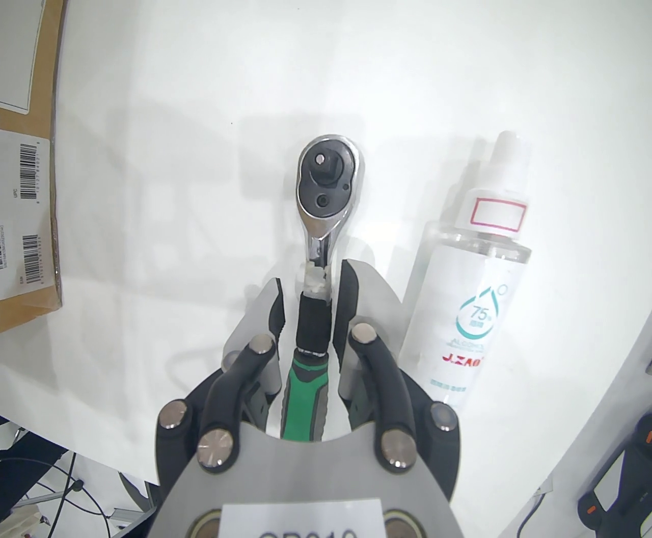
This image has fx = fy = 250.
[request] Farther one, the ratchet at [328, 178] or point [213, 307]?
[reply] point [213, 307]
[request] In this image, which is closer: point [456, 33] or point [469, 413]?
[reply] point [456, 33]
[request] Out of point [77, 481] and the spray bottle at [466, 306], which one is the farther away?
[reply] point [77, 481]
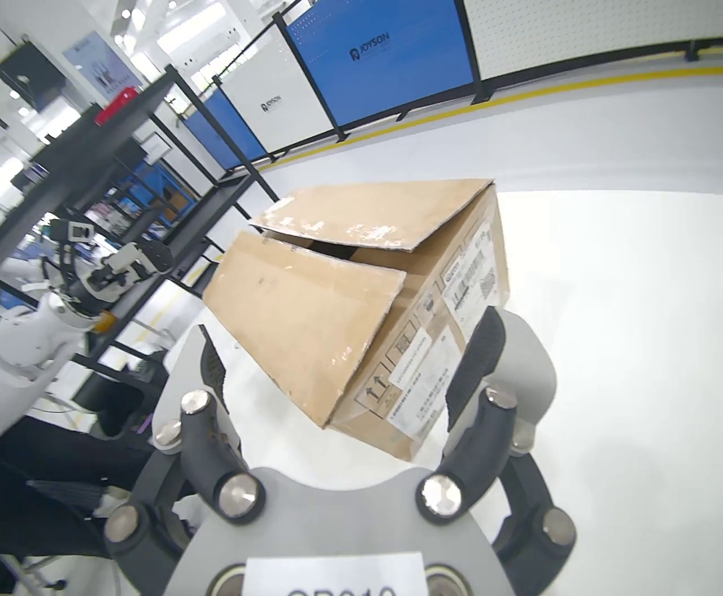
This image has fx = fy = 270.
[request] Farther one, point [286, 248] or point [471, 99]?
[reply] point [471, 99]
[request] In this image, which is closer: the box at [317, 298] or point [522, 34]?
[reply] box at [317, 298]
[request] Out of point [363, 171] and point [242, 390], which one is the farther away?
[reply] point [363, 171]
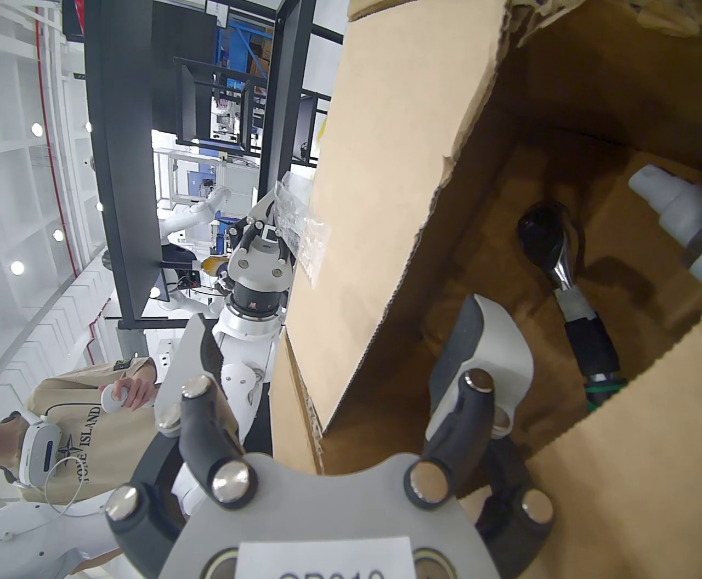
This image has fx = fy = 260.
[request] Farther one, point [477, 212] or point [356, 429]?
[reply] point [477, 212]
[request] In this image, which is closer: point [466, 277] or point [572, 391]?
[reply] point [572, 391]
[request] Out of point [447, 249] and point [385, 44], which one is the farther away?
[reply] point [447, 249]
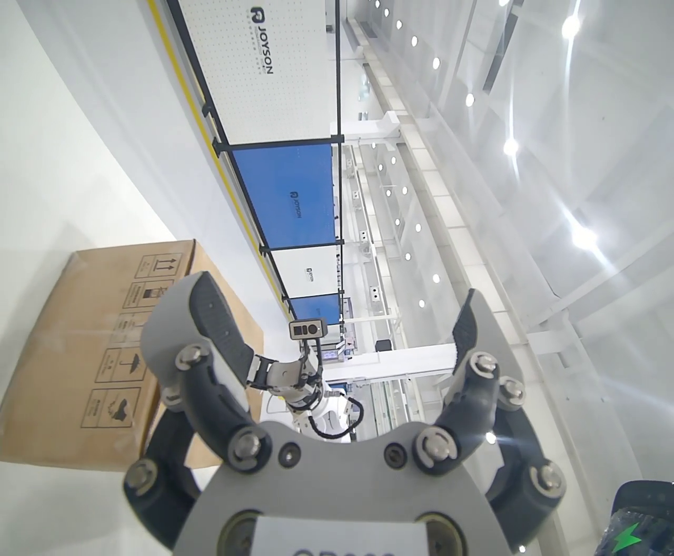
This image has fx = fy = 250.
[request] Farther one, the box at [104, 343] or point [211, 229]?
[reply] point [211, 229]
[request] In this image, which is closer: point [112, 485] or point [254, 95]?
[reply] point [112, 485]
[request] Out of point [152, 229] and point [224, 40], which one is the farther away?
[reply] point [224, 40]
